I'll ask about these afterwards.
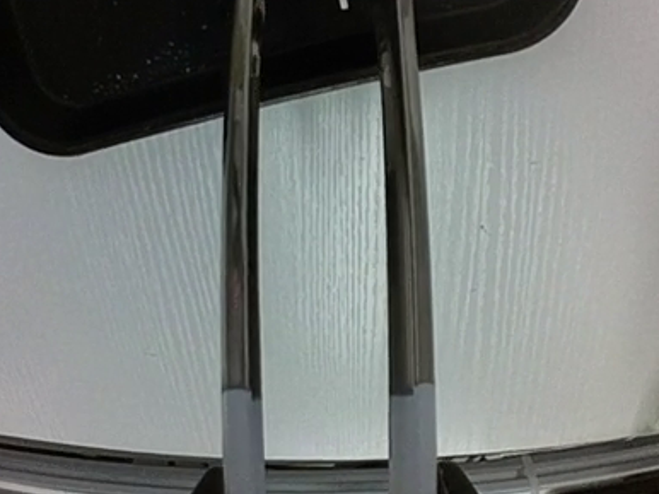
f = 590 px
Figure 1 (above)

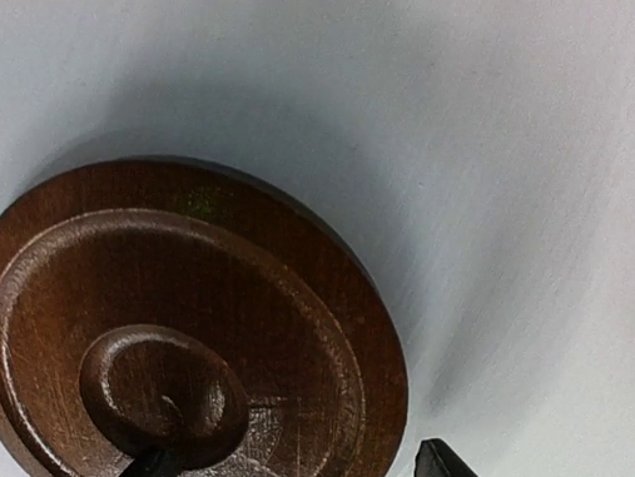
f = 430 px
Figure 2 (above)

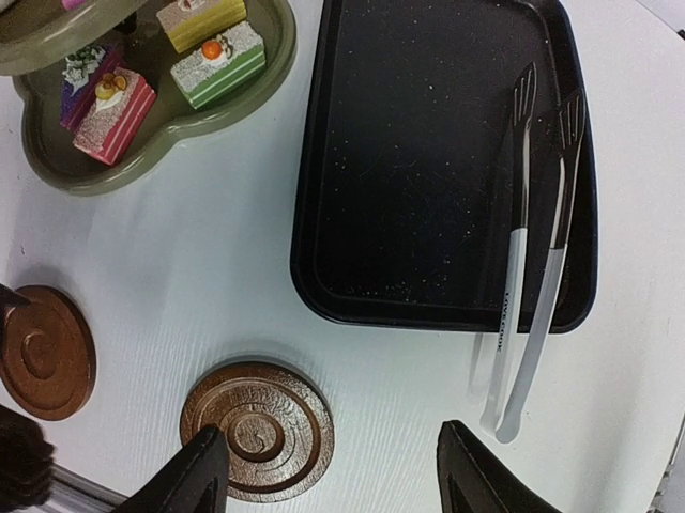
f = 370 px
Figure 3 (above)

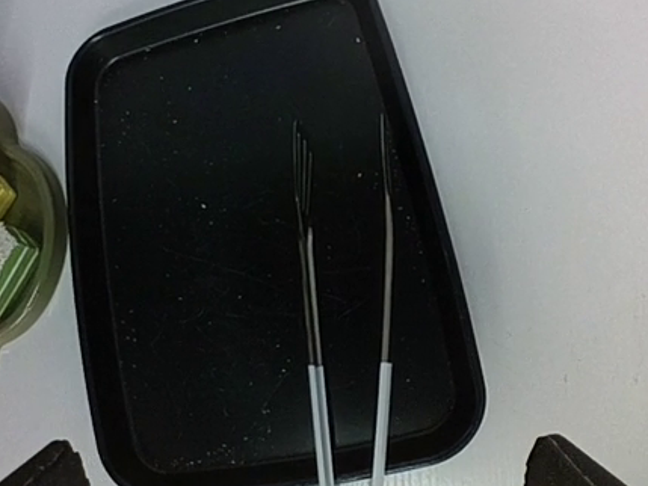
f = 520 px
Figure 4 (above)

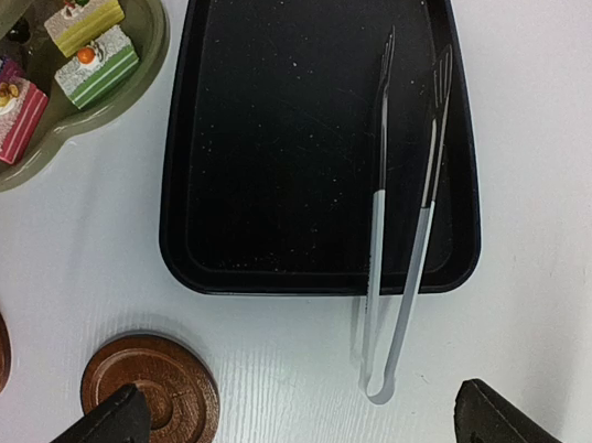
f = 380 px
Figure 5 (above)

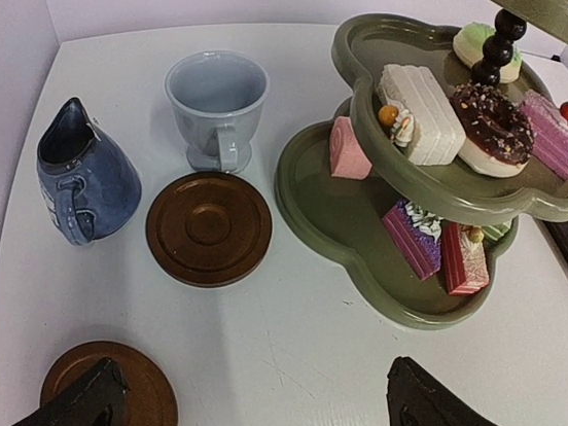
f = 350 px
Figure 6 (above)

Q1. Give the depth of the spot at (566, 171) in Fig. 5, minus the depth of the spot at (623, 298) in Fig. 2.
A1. 228 mm

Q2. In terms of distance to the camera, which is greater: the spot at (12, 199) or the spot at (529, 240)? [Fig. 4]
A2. The spot at (12, 199)

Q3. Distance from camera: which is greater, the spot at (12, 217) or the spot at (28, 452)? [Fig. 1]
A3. The spot at (28, 452)

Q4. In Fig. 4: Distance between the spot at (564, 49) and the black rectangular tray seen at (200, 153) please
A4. 273 mm

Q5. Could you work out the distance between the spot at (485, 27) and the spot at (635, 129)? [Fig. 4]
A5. 130 mm

